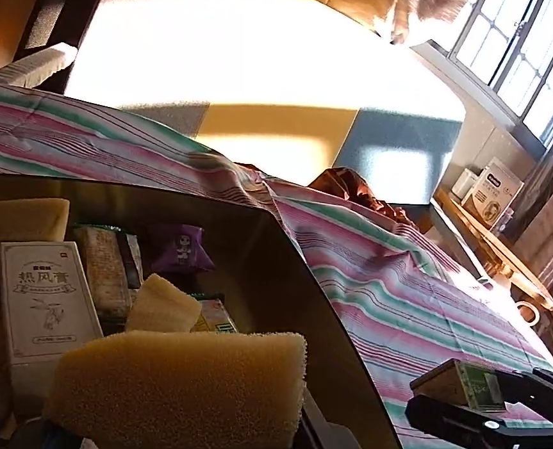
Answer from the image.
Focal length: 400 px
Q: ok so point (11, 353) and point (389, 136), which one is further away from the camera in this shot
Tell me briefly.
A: The more distant is point (389, 136).
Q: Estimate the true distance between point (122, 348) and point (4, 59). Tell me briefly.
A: My estimate is 1.416 m.
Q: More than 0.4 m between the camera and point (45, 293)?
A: no
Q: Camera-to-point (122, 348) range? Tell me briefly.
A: 0.080 m.
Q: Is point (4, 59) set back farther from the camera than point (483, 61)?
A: no
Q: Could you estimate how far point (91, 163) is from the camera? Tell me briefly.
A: About 0.409 m.
